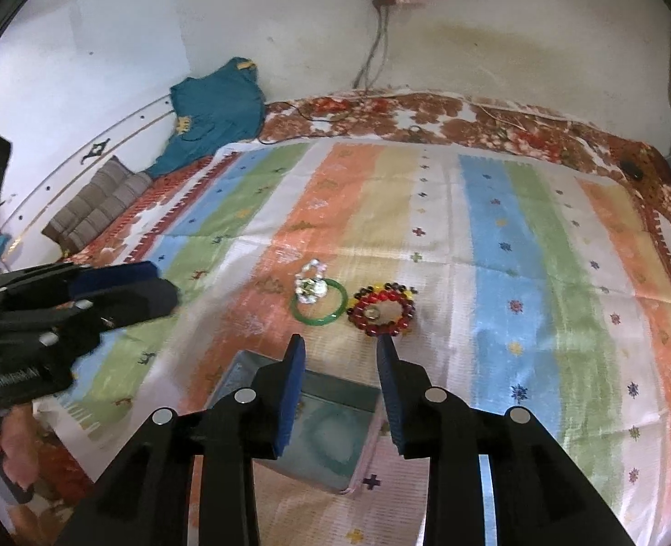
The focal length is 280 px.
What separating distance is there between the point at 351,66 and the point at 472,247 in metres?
0.844

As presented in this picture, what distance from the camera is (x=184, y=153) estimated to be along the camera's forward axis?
0.800 meters

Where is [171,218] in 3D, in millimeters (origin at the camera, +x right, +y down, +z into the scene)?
(-395, -132, 586)

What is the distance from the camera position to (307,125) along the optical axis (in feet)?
2.701

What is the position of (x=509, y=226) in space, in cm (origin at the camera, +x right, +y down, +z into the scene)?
(29.8, -8.2, 41.1)

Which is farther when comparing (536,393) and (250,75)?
(250,75)

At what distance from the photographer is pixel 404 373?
93 millimetres

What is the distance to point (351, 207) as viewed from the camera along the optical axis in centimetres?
49.2

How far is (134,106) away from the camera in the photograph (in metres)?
0.769

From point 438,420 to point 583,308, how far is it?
0.385 meters

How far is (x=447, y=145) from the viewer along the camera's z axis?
0.648 metres

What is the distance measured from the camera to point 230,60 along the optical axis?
89.4 cm

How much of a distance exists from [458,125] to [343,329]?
714mm

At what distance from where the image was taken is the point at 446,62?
690mm

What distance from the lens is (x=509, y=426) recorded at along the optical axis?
5.9 centimetres

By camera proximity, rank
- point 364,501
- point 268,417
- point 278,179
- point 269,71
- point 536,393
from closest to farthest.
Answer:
1. point 268,417
2. point 364,501
3. point 536,393
4. point 278,179
5. point 269,71

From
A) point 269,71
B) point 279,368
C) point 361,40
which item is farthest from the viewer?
point 269,71

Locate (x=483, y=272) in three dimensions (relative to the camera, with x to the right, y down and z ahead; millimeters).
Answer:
(204, -1, 350)

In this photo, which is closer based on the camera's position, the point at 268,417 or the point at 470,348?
the point at 268,417

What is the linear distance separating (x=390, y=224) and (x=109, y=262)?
627 mm

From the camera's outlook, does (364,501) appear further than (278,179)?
No

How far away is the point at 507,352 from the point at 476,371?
1.94 inches

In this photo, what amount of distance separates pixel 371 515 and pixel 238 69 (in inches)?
53.13
